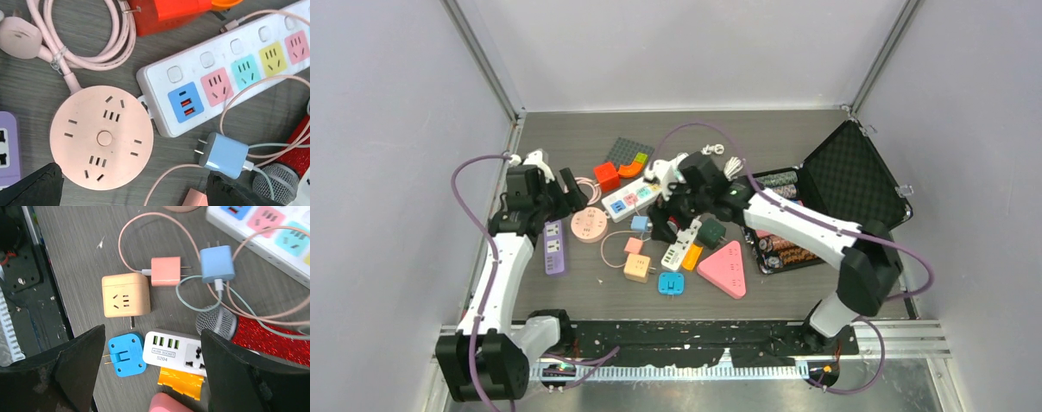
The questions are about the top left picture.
What lateral correction lines the TCP up with the strip near column 250, row 55?
Options: right 12.8 centimeters | left 12.8 centimeters
right 12.8 centimeters
